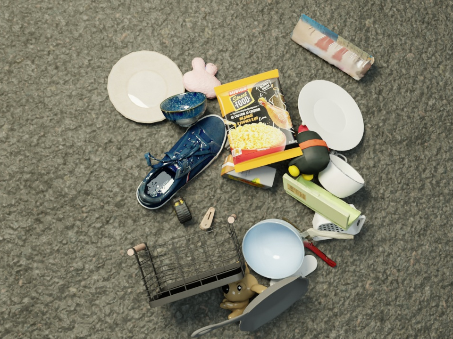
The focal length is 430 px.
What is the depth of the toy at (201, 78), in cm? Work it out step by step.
Edge pixels: (188, 71), (220, 85)
Physical size ≈ 9.0 cm
Size in pixels = √((220 − 188)² + (85 − 71)²) = 35 px
Depth = focal length × physical size ÷ size in pixels = 430 × 9.0 ÷ 35 = 110.6 cm
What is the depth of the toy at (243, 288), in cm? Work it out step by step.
Edge pixels: (221, 308), (255, 276)
Physical size ≈ 10.9 cm
Size in pixels = √((255 − 221)² + (308 − 276)²) = 47 px
Depth = focal length × physical size ÷ size in pixels = 430 × 10.9 ÷ 47 = 99.7 cm
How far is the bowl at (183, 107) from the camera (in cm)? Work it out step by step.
Edge pixels: (160, 106), (206, 106)
Physical size ≈ 11.3 cm
Size in pixels = 206 − 160 = 46 px
Depth = focal length × physical size ÷ size in pixels = 430 × 11.3 ÷ 46 = 105.6 cm
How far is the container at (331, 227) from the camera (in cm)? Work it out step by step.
Edge pixels: (312, 220), (364, 223)
Physical size ≈ 13.3 cm
Size in pixels = √((364 − 312)² + (223 − 220)²) = 52 px
Depth = focal length × physical size ÷ size in pixels = 430 × 13.3 ÷ 52 = 110.0 cm
